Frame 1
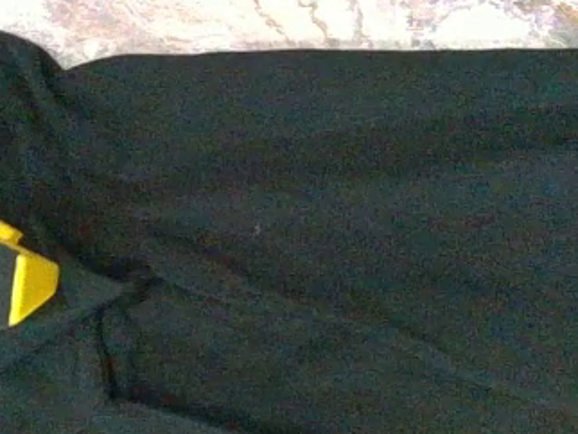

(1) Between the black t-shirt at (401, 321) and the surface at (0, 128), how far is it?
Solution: Roughly 26.8 cm.
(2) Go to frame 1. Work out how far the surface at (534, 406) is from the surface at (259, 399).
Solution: Roughly 11.1 cm.
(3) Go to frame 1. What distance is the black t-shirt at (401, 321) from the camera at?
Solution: Roughly 26.3 cm.
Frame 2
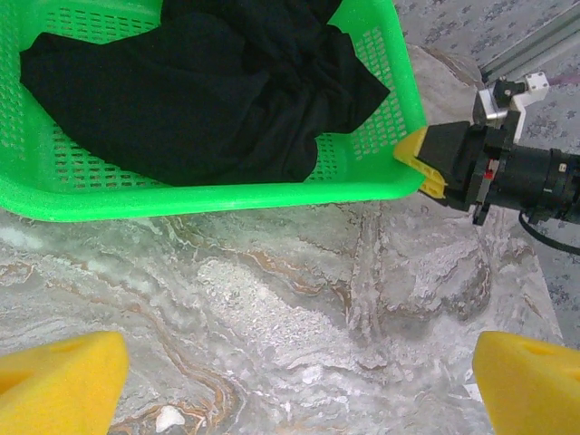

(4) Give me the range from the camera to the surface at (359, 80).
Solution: Roughly 37.7 cm.
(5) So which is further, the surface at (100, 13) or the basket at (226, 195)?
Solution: The surface at (100, 13).
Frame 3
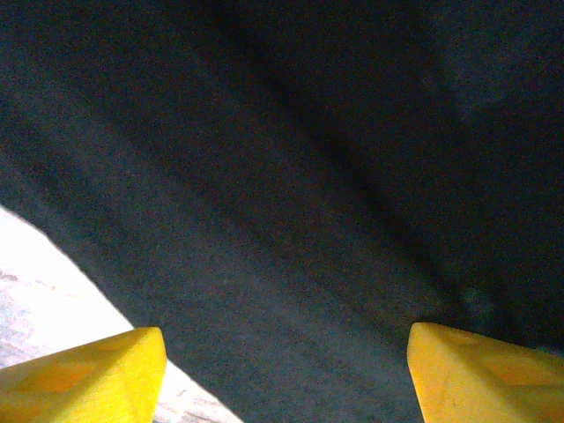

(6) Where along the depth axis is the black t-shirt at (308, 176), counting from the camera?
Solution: Roughly 7.7 cm.
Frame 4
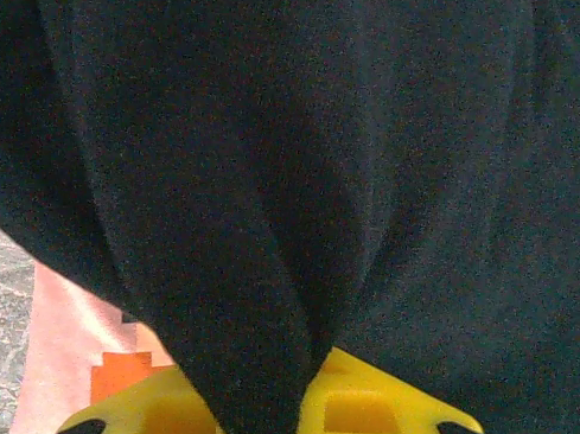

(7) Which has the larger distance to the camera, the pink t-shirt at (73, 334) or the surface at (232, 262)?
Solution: The pink t-shirt at (73, 334).
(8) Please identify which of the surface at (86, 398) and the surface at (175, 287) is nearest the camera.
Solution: The surface at (175, 287).
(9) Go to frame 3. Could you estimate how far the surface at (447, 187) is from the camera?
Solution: Roughly 6.7 cm.
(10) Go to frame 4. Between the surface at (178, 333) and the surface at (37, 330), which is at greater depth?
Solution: The surface at (37, 330).
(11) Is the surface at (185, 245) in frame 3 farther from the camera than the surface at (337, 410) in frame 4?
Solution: Yes.
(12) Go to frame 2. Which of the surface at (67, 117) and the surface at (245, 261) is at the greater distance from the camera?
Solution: The surface at (245, 261).
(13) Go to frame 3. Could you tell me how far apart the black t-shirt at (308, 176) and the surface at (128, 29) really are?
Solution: Roughly 4.9 cm.
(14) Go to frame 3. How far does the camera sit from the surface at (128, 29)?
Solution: Roughly 7.1 cm.
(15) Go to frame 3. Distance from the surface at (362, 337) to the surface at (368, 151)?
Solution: Roughly 6.4 cm.
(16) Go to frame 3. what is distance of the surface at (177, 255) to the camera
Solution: Roughly 11.7 cm.
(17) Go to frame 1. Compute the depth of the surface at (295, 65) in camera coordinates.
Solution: Roughly 31.2 cm.
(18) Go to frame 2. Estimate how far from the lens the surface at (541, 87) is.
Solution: Roughly 31.6 cm.
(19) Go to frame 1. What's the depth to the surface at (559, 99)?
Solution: Roughly 24.4 cm.
